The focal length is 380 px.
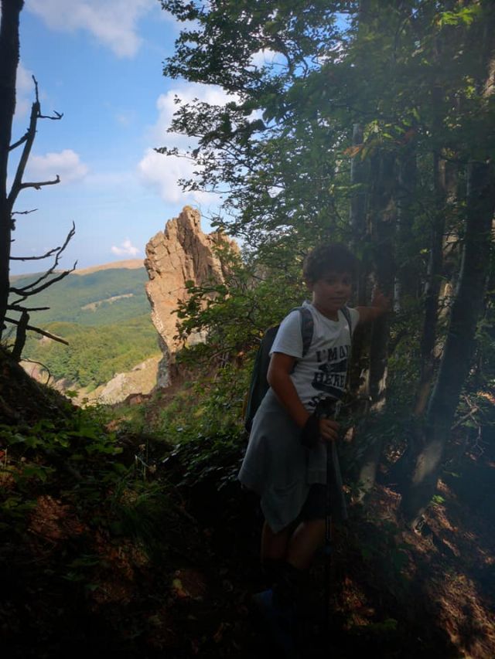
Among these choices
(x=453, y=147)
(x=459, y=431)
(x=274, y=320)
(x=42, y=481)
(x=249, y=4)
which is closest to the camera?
(x=42, y=481)

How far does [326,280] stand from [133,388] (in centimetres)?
4429

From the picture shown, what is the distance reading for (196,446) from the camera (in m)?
3.94

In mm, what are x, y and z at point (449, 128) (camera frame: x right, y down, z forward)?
(1714, -1704, 3240)

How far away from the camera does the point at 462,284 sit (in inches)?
158

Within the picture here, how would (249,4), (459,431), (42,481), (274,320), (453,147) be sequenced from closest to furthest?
1. (42,481)
2. (453,147)
3. (249,4)
4. (274,320)
5. (459,431)

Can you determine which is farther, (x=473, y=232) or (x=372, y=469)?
(x=372, y=469)

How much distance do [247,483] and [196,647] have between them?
0.94m

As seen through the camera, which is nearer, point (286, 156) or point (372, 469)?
point (372, 469)

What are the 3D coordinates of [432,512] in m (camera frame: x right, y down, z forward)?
(2.84, 2.81, 5.87)

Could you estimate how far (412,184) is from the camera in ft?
13.7

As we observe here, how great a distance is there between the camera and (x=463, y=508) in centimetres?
649

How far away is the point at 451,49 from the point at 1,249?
437 cm

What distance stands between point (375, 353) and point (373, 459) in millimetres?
1337

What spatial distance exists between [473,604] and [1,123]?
6.95m

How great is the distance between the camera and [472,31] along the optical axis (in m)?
3.29

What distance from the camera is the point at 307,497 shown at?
237 centimetres

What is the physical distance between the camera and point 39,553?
2.05 metres

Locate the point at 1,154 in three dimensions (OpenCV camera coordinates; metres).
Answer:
(-2.26, -1.61, 3.52)

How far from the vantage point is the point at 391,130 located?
10.9 ft

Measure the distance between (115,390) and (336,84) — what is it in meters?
43.5

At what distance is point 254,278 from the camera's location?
7891 mm

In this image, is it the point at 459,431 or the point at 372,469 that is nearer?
the point at 372,469
